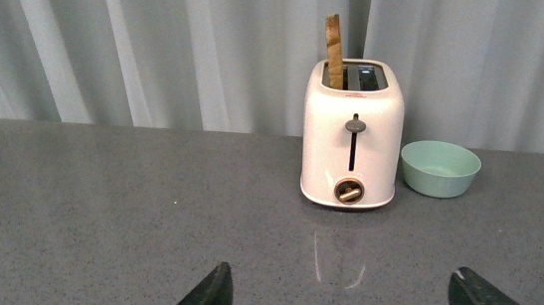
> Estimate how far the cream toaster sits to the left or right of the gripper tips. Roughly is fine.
5 centimetres to the right
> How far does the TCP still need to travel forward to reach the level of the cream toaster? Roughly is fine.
roughly 36 centimetres
